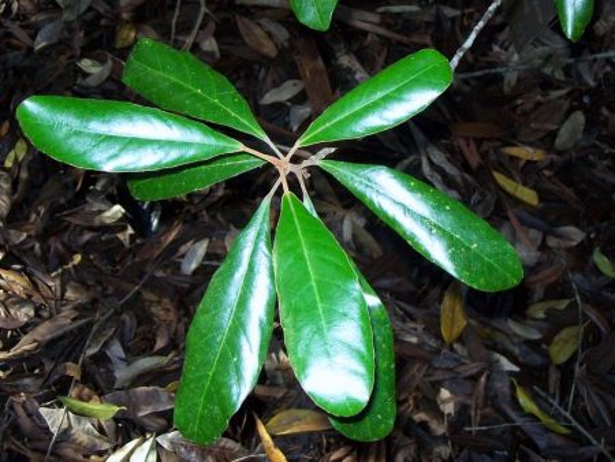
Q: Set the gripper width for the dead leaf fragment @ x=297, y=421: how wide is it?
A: around 1.2 centimeters
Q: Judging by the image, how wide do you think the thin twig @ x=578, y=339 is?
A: around 0.2 centimeters
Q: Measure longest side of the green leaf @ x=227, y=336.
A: around 8.3 centimeters
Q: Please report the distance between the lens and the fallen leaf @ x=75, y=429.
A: around 47.9 centimeters
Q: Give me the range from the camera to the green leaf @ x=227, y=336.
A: around 31.9 centimeters
